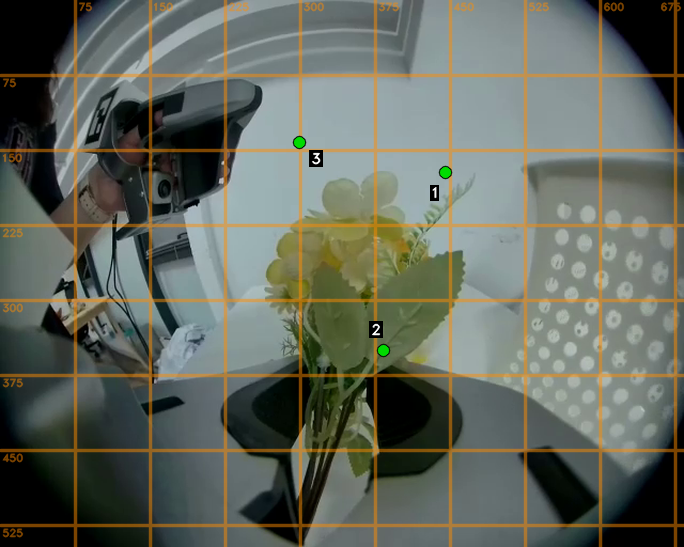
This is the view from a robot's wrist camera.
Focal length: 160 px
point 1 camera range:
0.430 m.
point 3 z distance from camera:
0.514 m.
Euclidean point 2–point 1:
0.602 m.
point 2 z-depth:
0.077 m.
